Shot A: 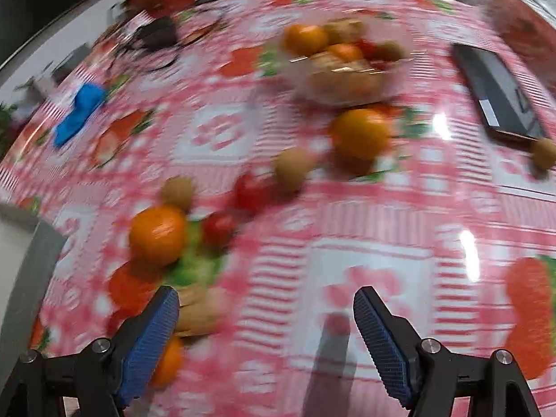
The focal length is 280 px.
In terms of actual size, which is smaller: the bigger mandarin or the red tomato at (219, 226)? The red tomato.
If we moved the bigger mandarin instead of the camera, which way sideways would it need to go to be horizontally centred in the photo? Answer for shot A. Right.
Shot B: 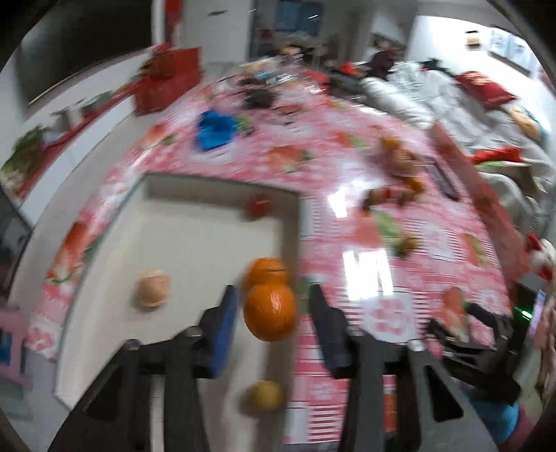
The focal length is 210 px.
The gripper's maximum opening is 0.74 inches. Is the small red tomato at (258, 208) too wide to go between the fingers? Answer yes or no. Yes.
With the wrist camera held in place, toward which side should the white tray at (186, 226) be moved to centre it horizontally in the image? Right.
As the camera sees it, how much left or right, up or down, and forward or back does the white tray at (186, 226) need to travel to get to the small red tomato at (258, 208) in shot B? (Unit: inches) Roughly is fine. Right 3 inches / up 1 inch / forward 0 inches.
